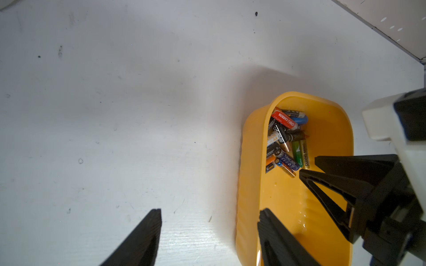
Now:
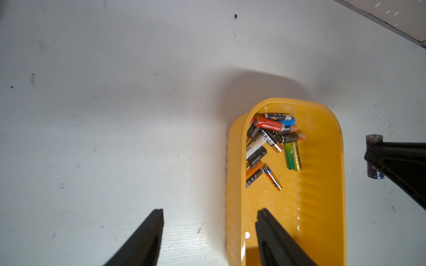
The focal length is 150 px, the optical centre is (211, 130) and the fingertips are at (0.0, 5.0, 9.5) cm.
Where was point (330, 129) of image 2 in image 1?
[341, 128]
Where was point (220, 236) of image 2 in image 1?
[230, 227]
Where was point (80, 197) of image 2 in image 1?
[98, 174]
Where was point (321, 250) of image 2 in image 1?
[327, 248]
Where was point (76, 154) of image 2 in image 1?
[97, 131]
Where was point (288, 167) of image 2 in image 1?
[296, 164]
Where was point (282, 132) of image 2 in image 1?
[293, 131]
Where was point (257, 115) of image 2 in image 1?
[276, 108]
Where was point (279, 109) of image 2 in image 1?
[293, 106]
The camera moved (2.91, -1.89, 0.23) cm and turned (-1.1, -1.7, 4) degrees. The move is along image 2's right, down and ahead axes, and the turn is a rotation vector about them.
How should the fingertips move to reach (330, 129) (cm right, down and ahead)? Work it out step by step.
In image 1: (341, 128)
Lens distortion: small
With the camera's turn undone = (341, 128) rotated by (1.1, 1.7, -4) degrees = (349, 116)
Shift in x = 349 − 330 = 19 px
Pixels from centre = 349 − 211 = 138 px
Depth = (focal length × move right − pixels from centre × move ahead) / shift = (150 × 2.91 − 138 × 0.23) / 19 = (436.5 − 31.74) / 19 = 404.76 / 19 = 21.3 cm
Right of the camera ≈ 17.1 cm
Down from the camera ≈ -0.1 cm
Offset = (right, down, depth) − fingertips = (17.1, -0.1, 21.3) − (0.0, 5.0, 9.5) = (17.1, -5.1, 11.8) cm
Would closing now pinch that exact spot? no
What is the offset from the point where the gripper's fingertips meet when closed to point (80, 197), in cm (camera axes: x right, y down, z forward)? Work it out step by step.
In image 1: (98, 174)
Lens distortion: small
With the camera's turn undone = (98, 174) rotated by (1.1, 1.7, -4) degrees = (109, 177)
Shift in x = 109 − 80 = 29 px
Pixels from centre = 109 − 211 = -102 px
Depth = (focal length × move right − pixels from centre × move ahead) / shift = (150 × 2.91 − (-102) × 0.23) / 29 = (436.5 − (-23.46)) / 29 = 459.96 / 29 = 15.9 cm
Right of the camera ≈ -13.9 cm
Down from the camera ≈ 6.7 cm
Offset = (right, down, depth) − fingertips = (-13.9, 6.7, 15.9) − (0.0, 5.0, 9.5) = (-13.9, 1.7, 6.4) cm
Would closing now pinch that exact spot? no
